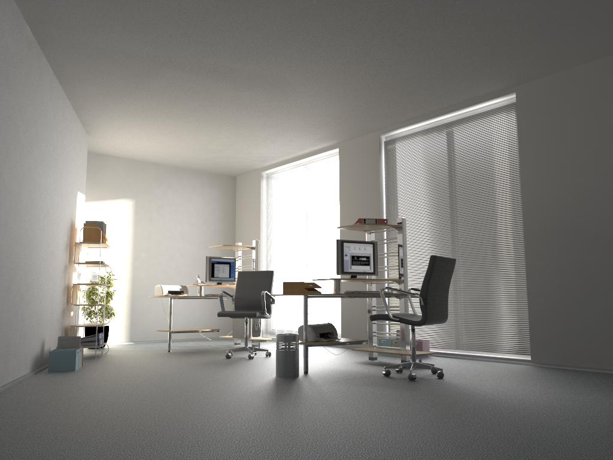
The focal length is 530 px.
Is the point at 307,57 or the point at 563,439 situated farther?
the point at 307,57

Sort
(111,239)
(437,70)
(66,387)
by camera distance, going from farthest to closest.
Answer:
1. (111,239)
2. (437,70)
3. (66,387)

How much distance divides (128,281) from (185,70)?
429 centimetres

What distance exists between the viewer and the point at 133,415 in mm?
3137

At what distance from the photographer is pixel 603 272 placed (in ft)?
16.4

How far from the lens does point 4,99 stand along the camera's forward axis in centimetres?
396

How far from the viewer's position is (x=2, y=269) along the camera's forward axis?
4026mm

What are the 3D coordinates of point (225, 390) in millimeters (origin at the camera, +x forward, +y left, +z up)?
(3995, 610, -1210)

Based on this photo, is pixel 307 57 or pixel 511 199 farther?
pixel 511 199

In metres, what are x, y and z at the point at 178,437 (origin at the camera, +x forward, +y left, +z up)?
(2.64, 0.64, -1.03)

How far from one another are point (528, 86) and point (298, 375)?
153 inches

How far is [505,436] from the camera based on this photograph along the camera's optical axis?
2635mm

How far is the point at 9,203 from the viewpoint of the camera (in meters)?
4.14

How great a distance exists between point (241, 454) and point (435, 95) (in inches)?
191

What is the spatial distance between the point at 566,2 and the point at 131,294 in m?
7.10

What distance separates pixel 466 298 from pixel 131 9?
457cm

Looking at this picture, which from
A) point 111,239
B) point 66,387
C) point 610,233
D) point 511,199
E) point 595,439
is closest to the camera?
point 595,439

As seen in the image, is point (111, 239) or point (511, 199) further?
point (111, 239)

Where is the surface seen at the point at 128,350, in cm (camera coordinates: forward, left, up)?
(732, 245, -165)

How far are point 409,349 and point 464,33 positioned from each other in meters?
3.17

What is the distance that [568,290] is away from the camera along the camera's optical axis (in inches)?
206

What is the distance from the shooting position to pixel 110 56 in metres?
5.08

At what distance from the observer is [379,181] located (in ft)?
23.8
